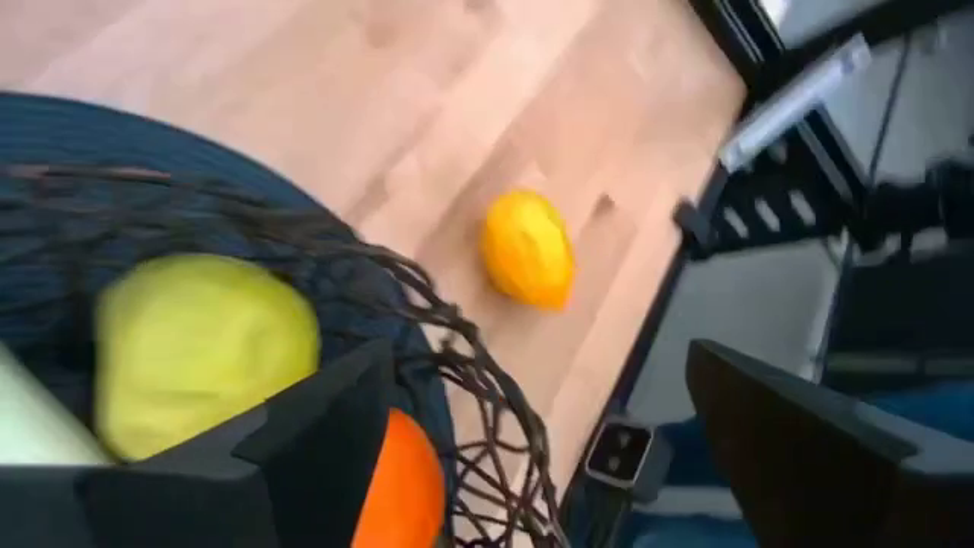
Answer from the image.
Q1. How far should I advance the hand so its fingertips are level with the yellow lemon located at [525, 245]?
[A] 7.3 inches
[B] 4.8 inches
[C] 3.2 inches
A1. [A] 7.3 inches

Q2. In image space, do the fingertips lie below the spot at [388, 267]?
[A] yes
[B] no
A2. [A] yes

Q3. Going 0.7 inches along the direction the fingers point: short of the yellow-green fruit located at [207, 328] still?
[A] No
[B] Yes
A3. [B] Yes

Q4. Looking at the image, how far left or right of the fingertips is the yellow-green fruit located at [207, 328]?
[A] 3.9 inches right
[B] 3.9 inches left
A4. [B] 3.9 inches left

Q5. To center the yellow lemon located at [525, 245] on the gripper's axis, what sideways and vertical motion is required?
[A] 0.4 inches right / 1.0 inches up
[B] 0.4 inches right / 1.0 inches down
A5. [B] 0.4 inches right / 1.0 inches down

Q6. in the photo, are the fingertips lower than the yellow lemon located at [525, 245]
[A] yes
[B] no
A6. [A] yes

